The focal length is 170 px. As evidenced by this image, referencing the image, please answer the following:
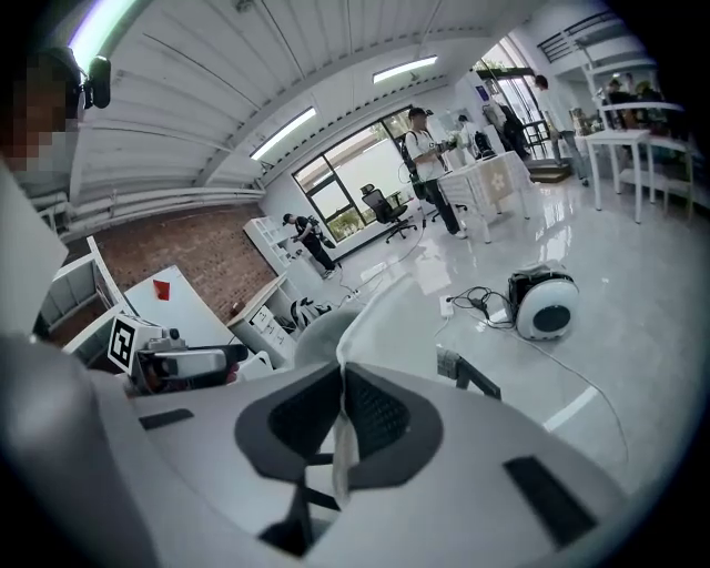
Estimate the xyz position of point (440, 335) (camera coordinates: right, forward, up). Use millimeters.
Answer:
(629, 999, -336)

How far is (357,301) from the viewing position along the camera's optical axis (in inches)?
79.71

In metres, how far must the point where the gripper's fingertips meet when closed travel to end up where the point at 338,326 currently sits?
0.334

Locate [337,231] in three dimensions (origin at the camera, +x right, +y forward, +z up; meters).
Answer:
(-0.209, 4.114, 1.357)

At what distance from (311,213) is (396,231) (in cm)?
206.4

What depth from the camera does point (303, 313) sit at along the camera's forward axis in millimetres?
2030

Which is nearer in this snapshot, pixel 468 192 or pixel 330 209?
pixel 468 192

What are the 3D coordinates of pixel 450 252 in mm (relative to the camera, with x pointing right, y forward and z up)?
(1196, 1710, 371)

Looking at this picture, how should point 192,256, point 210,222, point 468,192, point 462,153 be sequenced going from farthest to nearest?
1. point 462,153
2. point 210,222
3. point 192,256
4. point 468,192

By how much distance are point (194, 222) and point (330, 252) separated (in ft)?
9.538

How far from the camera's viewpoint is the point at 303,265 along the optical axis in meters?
3.086

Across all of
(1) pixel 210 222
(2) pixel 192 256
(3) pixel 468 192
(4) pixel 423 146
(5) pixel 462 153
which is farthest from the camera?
(5) pixel 462 153

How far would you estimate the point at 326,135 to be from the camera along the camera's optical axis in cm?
288.0

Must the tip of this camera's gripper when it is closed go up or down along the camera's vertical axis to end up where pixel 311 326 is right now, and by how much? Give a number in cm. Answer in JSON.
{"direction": "down", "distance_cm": 6.3}

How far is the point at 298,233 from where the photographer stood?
3.053 metres

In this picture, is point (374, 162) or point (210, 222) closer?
point (210, 222)

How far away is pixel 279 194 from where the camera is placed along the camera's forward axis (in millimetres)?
3584

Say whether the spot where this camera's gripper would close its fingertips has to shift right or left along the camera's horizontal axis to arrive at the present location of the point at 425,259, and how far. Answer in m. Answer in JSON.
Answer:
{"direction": "right", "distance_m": 0.975}

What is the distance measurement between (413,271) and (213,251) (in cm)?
275.6

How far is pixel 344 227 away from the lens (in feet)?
13.369

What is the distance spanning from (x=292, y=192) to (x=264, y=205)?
2.556 feet

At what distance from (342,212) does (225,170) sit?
8.631 ft

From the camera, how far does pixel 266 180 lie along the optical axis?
3299mm

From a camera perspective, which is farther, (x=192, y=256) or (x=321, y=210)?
(x=321, y=210)

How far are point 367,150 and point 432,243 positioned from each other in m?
2.876

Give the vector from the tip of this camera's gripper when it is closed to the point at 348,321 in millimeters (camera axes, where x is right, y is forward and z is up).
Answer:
(14, 322, -41)

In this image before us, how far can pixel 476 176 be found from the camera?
112.8 centimetres
